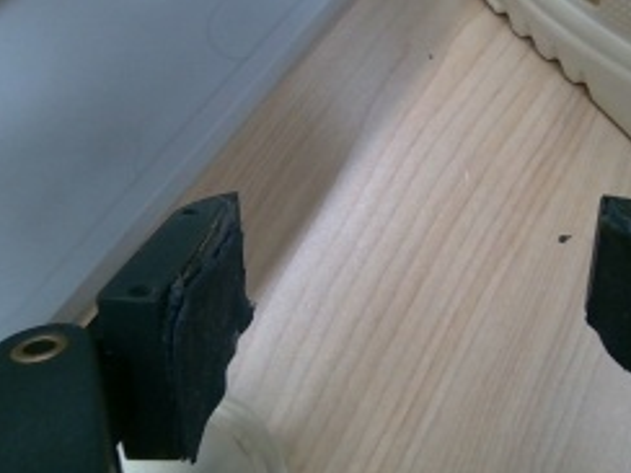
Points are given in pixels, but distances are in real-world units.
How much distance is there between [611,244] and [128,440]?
8.2cm

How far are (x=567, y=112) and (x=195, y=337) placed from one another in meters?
0.199

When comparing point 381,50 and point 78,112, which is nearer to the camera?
point 78,112

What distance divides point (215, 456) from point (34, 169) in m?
0.111

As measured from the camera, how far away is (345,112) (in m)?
0.219

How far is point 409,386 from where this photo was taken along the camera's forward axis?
17.9 centimetres

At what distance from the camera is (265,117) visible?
21.6 centimetres

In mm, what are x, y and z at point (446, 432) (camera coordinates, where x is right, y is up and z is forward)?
(41, -62, 174)

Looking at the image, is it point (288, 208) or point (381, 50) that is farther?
point (381, 50)

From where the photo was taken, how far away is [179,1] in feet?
0.739

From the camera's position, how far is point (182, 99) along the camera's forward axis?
209 mm

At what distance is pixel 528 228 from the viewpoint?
7.99 inches

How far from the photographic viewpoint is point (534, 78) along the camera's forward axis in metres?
0.230

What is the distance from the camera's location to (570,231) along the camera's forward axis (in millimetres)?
203

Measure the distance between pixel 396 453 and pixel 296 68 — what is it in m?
0.148

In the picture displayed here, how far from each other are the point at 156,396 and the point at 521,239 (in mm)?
160

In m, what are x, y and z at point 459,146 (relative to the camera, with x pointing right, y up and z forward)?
(0.056, 0.036, 0.215)

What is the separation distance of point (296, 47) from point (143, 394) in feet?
0.585

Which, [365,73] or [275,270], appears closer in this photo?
[275,270]

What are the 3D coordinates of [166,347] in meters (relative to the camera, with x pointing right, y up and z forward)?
(-0.019, -0.014, 0.074)

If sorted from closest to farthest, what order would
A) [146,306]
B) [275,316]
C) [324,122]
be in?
[146,306] < [275,316] < [324,122]

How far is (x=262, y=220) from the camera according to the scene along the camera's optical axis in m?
0.199

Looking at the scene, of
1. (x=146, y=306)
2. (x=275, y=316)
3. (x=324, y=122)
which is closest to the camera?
(x=146, y=306)
